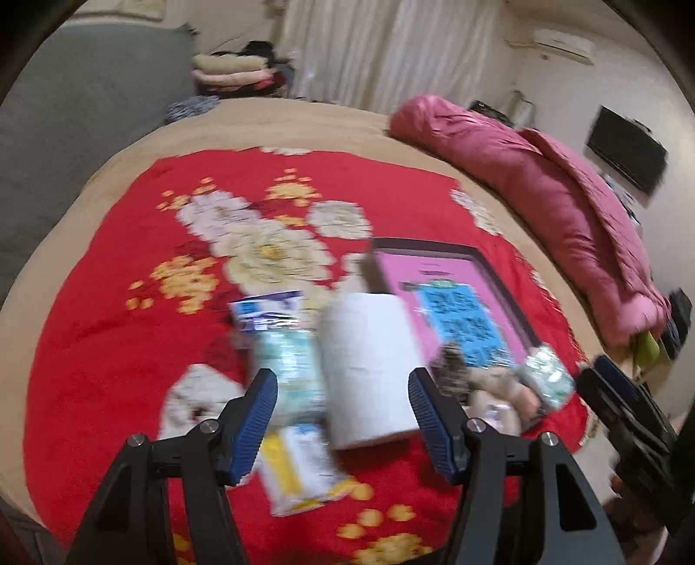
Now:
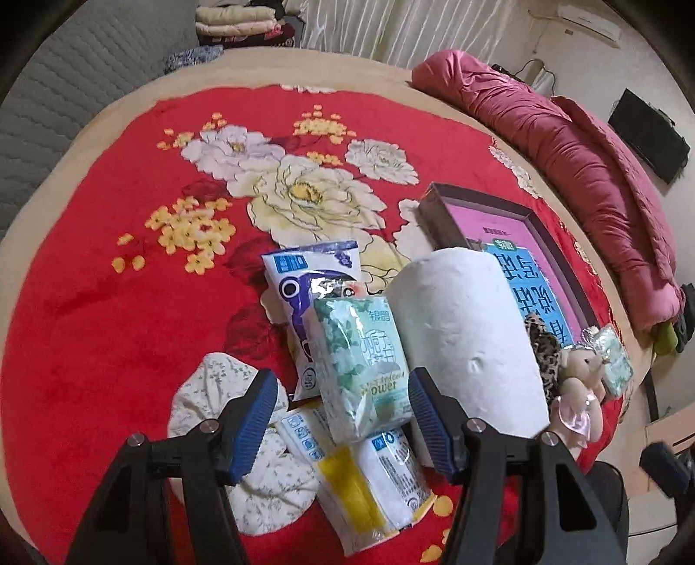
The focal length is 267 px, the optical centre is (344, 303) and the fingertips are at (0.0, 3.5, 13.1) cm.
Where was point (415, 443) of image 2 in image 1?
[331, 432]
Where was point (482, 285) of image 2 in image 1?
[374, 320]
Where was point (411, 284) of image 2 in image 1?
[325, 321]
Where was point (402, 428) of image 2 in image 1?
[321, 423]
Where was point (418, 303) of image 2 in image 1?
[328, 332]
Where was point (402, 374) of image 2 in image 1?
[317, 382]
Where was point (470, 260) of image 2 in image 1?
[366, 301]
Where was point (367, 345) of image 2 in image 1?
[289, 360]
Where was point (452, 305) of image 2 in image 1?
[348, 334]
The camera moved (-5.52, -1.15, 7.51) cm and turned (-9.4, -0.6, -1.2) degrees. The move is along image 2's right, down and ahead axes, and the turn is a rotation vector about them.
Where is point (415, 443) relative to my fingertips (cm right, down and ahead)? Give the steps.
In image 1: (331, 432)
Lens distortion: too large to triangulate
Depth ≈ 14.5 cm
Right of the camera ≈ 4.4 cm
Down from the camera ≈ 8.6 cm
Offset = (right, down, depth) − fingertips = (4.4, 8.6, 14.5) − (0.0, 3.5, 13.1) = (4.4, 5.1, 1.4) cm
Is that point where the fingertips would close? no
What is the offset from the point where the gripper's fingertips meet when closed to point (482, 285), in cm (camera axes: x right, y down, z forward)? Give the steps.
In image 1: (374, 320)
Lens distortion: too large to triangulate
Depth ≈ 14.3 cm
Right of the camera ≈ 8.2 cm
Down from the camera ≈ -1.0 cm
Offset = (right, down, depth) − fingertips = (8.2, -1.0, 14.3) − (0.0, 3.5, 13.1) = (8.2, -4.5, 1.2) cm
Is that point where the fingertips would close? no
